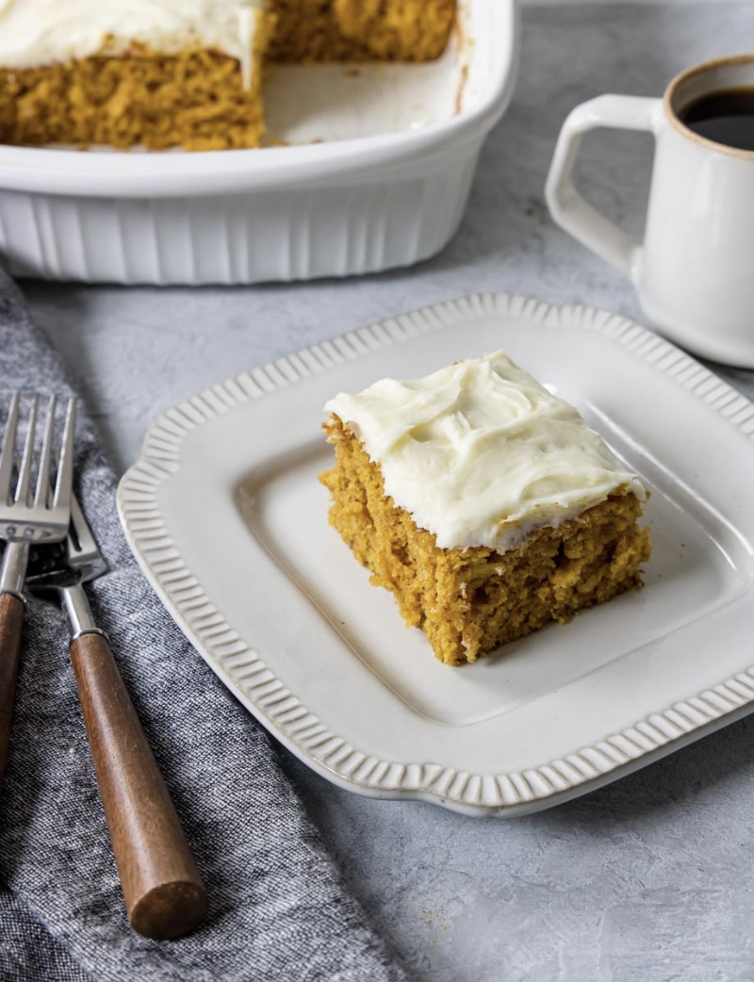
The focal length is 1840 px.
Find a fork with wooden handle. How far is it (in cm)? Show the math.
Pixel: (121, 754)
Edges: (73, 495), (175, 935)
Size in the image = sqrt((175 - 73)**2 + (935 - 495)**2) = 452 px
Physical size ~ 12.1 cm
Distance = focal length * physical size / size in the image = 1840 * 12.1 / 452 = 49.3 cm
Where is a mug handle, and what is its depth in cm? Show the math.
Pixel: (566, 189)
Edges: (590, 249), (606, 95)
Size in the image = sqrt((606 - 590)**2 + (249 - 95)**2) = 155 px
Physical size ~ 5.7 cm
Distance = focal length * physical size / size in the image = 1840 * 5.7 / 155 = 67.7 cm
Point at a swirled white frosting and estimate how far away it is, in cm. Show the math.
Pixel: (481, 451)
Edges: (325, 407), (643, 493)
Size in the image = sqrt((643 - 325)**2 + (493 - 407)**2) = 329 px
Physical size ~ 9.8 cm
Distance = focal length * physical size / size in the image = 1840 * 9.8 / 329 = 54.8 cm
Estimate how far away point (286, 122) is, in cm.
77.1
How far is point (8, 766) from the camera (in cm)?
52.0
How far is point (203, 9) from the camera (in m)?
0.729
